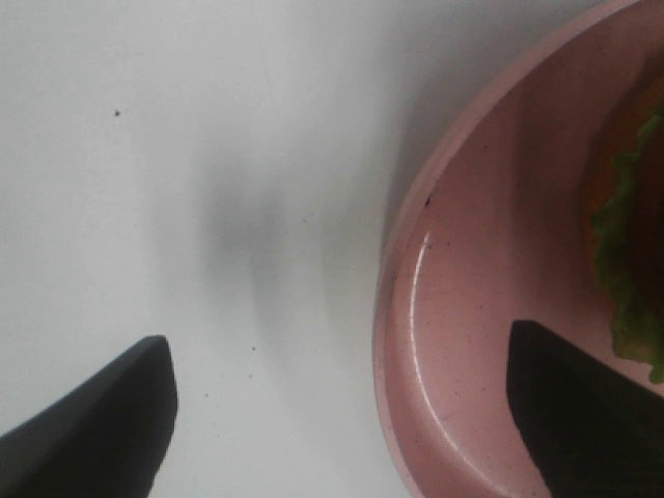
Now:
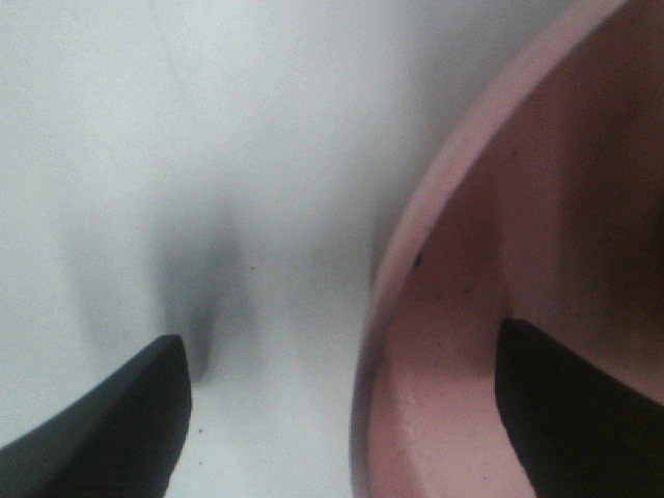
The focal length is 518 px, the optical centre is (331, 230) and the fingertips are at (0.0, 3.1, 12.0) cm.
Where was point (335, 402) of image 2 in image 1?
[356, 323]
